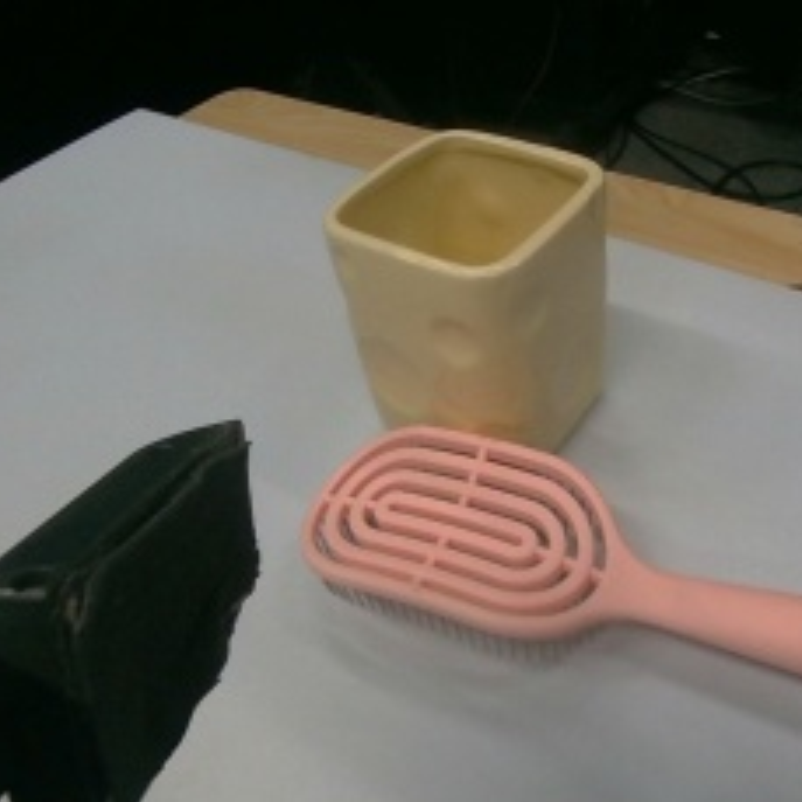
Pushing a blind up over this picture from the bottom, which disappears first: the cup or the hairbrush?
the hairbrush

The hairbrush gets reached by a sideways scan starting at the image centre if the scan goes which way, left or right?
right

